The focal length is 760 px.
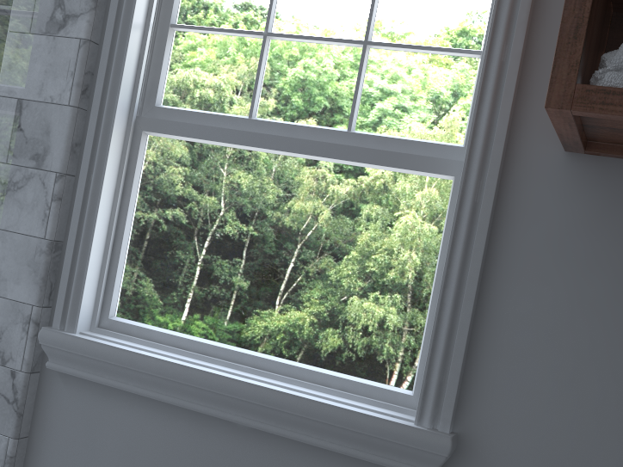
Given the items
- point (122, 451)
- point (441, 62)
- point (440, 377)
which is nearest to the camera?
point (440, 377)

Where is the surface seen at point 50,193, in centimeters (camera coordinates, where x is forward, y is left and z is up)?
(187, 62, 10)

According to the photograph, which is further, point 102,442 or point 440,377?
point 102,442

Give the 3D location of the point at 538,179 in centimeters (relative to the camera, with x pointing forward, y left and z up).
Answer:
(146, -44, 10)

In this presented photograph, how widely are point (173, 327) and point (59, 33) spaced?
9.05 m

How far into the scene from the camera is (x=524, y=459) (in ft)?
4.67

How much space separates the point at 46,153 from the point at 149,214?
9162 millimetres

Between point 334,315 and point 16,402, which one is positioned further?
point 334,315

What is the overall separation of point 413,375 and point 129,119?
12.1m

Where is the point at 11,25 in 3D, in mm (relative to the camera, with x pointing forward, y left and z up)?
(5096, 1925, 1337)

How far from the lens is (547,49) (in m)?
1.47

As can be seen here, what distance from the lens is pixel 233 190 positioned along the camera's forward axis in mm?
14251

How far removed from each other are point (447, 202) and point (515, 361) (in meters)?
12.7

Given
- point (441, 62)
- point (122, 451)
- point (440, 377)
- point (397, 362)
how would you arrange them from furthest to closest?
1. point (441, 62)
2. point (397, 362)
3. point (122, 451)
4. point (440, 377)

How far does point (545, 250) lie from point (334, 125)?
13.3m

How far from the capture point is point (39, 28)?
17.1ft

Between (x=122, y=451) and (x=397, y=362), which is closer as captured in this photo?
(x=122, y=451)

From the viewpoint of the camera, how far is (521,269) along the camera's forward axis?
1457 millimetres

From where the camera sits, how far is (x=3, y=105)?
4.91m

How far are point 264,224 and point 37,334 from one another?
40.3ft

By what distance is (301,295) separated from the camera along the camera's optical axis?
13891 mm

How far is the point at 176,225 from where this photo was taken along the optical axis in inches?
554

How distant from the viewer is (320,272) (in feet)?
45.8
